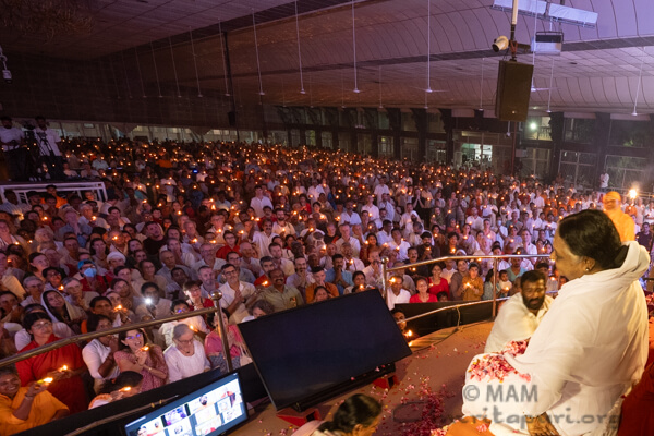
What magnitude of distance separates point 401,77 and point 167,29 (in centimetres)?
771

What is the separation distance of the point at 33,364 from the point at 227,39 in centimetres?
1027

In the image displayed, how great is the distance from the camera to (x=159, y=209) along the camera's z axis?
277 inches

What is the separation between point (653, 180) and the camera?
1381 cm

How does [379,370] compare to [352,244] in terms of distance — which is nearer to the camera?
[379,370]

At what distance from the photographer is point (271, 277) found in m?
4.66

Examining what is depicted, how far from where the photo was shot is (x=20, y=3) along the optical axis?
6.14 metres

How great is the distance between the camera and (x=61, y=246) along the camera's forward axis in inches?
221

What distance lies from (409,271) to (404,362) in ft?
9.90

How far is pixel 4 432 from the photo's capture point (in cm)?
246

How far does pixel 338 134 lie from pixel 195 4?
69.9ft

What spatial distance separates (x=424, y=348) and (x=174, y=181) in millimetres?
8342

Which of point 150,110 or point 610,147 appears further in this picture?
point 150,110

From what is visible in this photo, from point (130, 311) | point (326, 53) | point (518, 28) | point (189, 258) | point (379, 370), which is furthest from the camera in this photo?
point (326, 53)

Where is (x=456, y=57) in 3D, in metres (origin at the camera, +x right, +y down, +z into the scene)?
(3.32, -4.14, 9.84)

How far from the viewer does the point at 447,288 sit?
5.27 m

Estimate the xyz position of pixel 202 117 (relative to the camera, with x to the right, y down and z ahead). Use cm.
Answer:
(-782, -631, 2397)

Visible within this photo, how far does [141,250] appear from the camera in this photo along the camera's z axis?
5176 millimetres

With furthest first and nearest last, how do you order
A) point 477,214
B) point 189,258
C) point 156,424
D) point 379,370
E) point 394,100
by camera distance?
point 394,100 → point 477,214 → point 189,258 → point 379,370 → point 156,424

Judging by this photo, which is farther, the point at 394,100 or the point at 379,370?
the point at 394,100

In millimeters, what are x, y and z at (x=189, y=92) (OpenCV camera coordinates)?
(-8512, -7772, 23625)

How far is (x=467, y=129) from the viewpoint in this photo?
65.4 feet

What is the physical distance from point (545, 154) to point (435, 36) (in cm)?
1142
